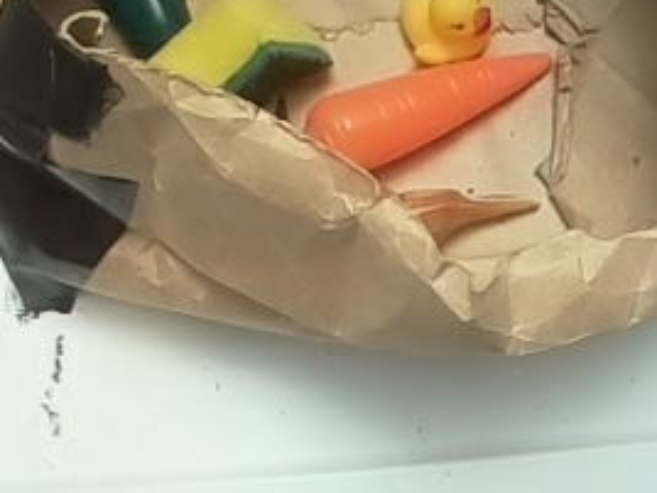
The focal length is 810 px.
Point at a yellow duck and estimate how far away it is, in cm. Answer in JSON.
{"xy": [447, 20], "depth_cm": 27.7}
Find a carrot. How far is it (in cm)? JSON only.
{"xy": [378, 121], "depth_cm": 27.8}
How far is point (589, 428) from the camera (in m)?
0.284
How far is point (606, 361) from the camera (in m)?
0.285
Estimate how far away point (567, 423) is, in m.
0.284
